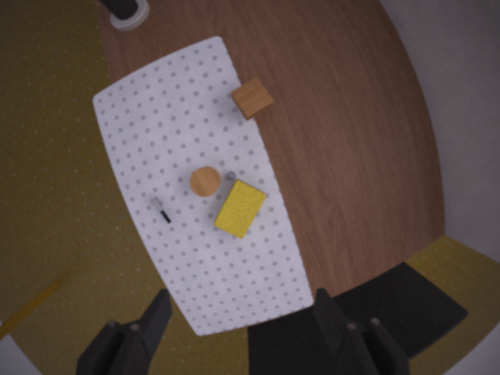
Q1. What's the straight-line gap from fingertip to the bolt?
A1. 312 millimeters

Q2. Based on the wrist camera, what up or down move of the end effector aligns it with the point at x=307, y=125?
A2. Up 164 millimeters

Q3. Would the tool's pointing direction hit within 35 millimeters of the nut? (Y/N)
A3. N

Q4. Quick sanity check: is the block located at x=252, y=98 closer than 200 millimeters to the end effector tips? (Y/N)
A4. N

